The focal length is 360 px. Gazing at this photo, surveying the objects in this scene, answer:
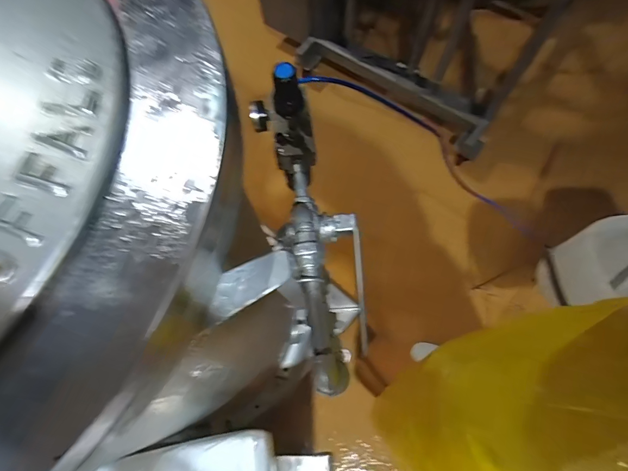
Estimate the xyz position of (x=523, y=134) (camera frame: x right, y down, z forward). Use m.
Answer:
(1.025, -0.493, 1.744)

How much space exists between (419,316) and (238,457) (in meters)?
1.186

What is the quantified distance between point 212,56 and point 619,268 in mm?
1099

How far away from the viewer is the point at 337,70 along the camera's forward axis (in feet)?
6.544

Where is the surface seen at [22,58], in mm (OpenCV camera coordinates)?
(-242, -146, 295)

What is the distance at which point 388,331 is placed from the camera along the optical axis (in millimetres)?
1669

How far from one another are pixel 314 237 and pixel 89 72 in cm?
27.2

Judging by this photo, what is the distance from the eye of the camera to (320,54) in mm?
1907

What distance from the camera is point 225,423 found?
1.192 metres

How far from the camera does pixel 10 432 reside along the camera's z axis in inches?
8.83

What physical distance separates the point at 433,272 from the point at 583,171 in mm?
908

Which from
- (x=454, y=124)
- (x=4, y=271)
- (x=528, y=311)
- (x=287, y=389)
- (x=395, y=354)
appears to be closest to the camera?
(x=4, y=271)

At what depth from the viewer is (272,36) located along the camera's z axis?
6.757 feet

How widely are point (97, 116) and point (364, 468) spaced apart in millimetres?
1511

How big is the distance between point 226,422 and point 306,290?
1.002 meters

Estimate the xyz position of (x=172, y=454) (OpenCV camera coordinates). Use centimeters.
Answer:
(-27.0, 42.0, 68.1)

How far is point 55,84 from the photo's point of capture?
0.291m

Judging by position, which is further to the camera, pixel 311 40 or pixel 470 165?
pixel 311 40

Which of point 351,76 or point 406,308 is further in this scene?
point 351,76

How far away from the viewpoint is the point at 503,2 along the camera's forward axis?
79.06 inches

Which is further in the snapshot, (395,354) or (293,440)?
(395,354)

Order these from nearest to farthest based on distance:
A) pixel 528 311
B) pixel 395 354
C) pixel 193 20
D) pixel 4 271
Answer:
pixel 4 271
pixel 193 20
pixel 528 311
pixel 395 354

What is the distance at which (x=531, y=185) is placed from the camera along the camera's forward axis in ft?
5.829
